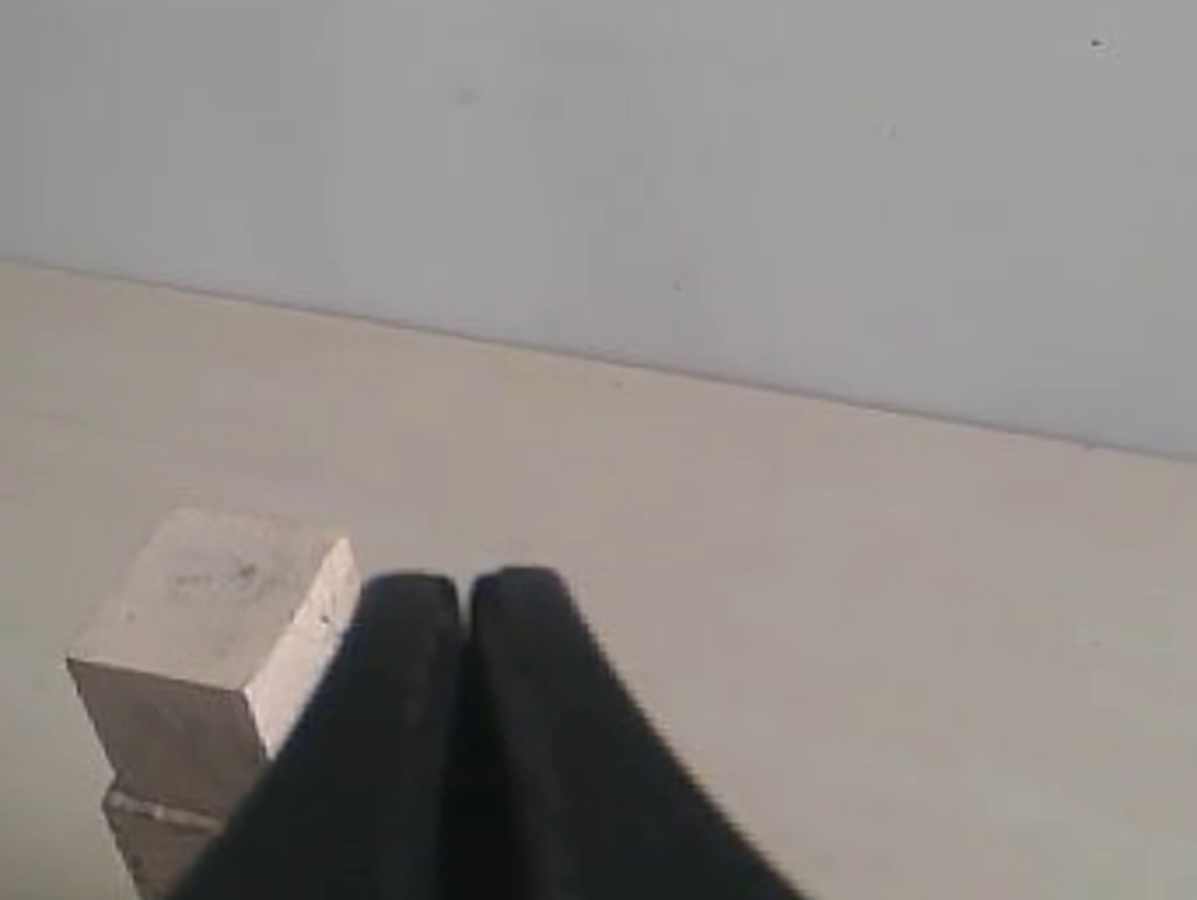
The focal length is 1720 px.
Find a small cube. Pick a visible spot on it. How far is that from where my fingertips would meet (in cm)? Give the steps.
Where the fingertips would meet: at (466, 706), depth ~ 12.0 cm
Small cube: at (204, 656), depth ~ 31.0 cm
Forward = object depth - fingertip depth = 31.0 - 12.0 = 19.0 cm
Right of the fingertips ~ -4.4 cm
Down from the fingertips ~ 4.4 cm
Straight-line distance = sqrt(forward**2 + right**2 + down**2) = sqrt(19.0**2 + (-4.4)**2 + 4.4**2) = 20.0 cm
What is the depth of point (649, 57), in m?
0.643
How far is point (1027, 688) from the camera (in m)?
0.558
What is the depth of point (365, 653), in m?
0.101
